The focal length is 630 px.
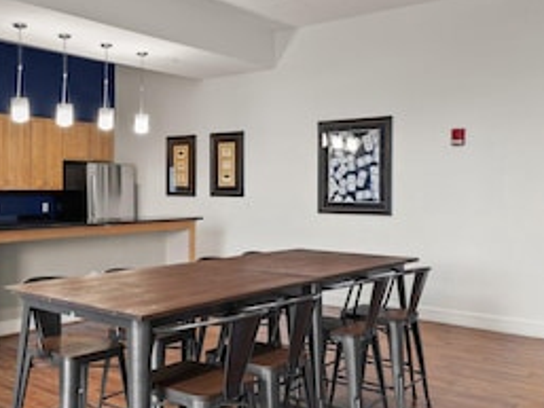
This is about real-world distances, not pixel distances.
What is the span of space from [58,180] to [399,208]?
4.21 meters

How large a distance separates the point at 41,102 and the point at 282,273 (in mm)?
5388

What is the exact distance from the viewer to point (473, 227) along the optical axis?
6.44 metres

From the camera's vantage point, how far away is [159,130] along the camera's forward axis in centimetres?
854

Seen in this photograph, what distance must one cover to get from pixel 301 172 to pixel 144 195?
251 centimetres

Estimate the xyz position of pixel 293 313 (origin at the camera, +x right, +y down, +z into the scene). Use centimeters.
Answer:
(7, 48, 290)

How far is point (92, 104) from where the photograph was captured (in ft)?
27.7

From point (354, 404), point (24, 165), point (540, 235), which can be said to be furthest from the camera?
point (24, 165)

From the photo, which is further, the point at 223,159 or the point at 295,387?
the point at 223,159

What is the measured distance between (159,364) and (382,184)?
426cm

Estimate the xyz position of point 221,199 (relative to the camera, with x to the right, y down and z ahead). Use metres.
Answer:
(-0.67, -0.06, 7.99)

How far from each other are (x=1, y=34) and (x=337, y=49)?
3590mm

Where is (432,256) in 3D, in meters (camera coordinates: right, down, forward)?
(1.48, 0.49, 6.64)

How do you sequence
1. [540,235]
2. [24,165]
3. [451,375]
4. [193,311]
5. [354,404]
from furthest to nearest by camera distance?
1. [24,165]
2. [540,235]
3. [451,375]
4. [354,404]
5. [193,311]

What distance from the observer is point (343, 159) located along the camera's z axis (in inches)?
278

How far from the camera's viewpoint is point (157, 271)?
139 inches

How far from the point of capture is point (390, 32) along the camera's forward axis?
6.74 m

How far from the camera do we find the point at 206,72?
7.49 meters

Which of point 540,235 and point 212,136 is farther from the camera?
point 212,136

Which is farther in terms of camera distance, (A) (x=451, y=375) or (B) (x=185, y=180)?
(B) (x=185, y=180)

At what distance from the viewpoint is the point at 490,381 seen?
4763 mm

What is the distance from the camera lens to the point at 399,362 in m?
3.85

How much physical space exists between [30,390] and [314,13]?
463 centimetres
